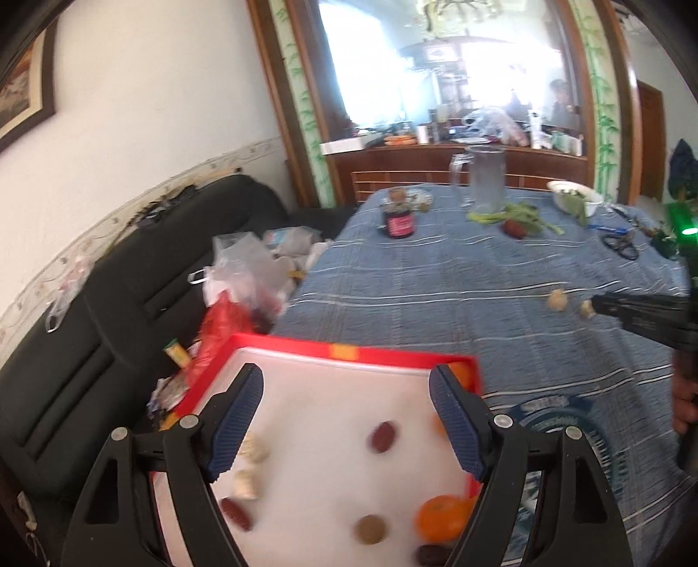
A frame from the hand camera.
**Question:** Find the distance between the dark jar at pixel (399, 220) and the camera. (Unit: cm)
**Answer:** approx. 46.1 cm

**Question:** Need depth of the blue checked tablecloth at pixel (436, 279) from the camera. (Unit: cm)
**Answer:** approx. 36.0 cm

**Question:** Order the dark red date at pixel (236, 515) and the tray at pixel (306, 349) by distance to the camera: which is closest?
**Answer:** the dark red date

